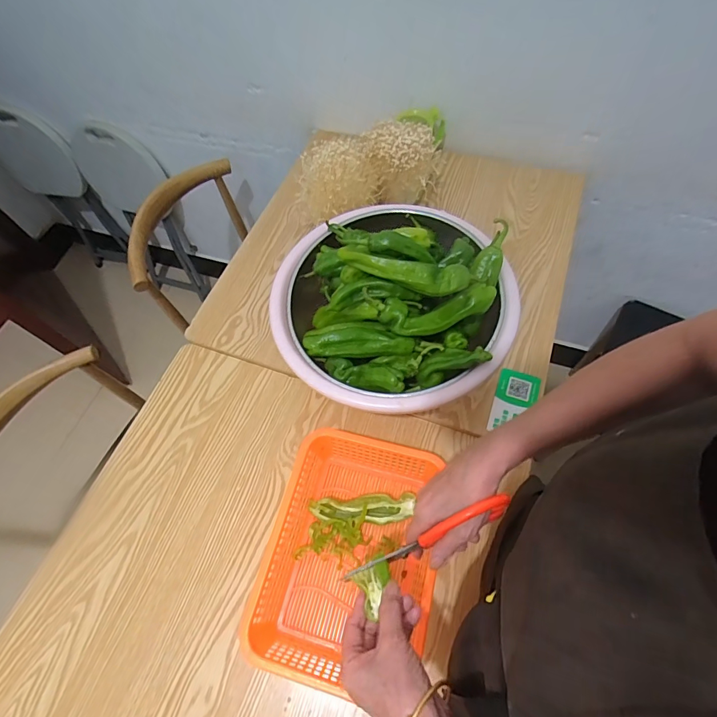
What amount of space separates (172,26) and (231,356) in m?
0.735

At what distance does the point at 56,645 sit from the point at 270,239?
68.5 centimetres

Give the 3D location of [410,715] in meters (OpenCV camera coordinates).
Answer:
(0.039, 0.264, 0.298)

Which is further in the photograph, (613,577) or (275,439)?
(275,439)

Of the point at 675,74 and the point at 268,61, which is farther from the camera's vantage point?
the point at 268,61

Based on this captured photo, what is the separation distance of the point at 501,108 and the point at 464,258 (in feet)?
1.033

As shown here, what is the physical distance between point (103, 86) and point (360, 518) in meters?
1.248

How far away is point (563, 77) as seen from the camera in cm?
56.9

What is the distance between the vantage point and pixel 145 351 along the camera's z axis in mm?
1521

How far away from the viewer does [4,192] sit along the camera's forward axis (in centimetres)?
144.6

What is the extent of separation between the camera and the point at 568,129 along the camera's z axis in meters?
0.715

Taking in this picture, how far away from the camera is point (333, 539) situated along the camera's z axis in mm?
541

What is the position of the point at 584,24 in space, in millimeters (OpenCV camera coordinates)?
(252, -373, 449)

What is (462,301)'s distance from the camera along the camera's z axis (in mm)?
527

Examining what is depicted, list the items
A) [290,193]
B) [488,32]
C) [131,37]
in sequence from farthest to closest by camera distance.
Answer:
[131,37], [290,193], [488,32]

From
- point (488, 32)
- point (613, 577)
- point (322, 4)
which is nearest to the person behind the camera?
point (613, 577)

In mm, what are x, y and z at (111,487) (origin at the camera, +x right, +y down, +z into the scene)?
(-369, 192, 601)

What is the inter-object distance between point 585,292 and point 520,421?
853 millimetres

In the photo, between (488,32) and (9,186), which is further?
(9,186)

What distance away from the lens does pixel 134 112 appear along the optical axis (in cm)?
109.0

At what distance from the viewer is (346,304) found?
1.788 feet

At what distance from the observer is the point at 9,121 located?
117.9cm

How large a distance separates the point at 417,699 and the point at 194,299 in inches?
64.69
